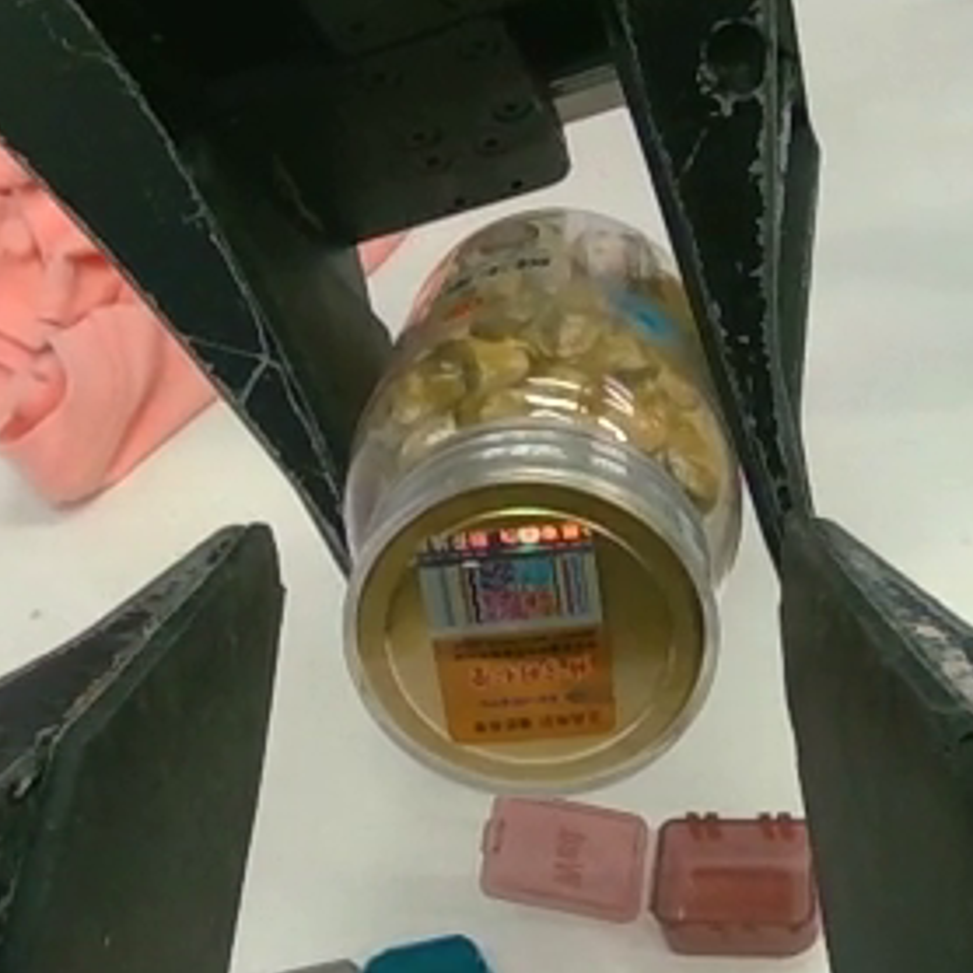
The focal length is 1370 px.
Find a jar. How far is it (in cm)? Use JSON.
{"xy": [544, 495], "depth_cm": 13.9}
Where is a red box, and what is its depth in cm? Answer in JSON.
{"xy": [729, 897], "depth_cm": 31.6}
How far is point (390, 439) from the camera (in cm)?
16.1
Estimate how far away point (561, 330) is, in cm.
17.0
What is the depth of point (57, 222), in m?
0.603
